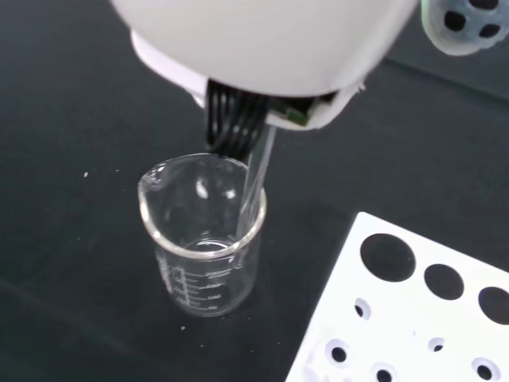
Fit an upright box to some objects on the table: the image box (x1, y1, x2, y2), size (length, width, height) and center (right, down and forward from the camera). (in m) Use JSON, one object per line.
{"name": "clear glass beaker", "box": [138, 154, 266, 316], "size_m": [0.068, 0.062, 0.097], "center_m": [-0.031, 0.033, 0.304]}

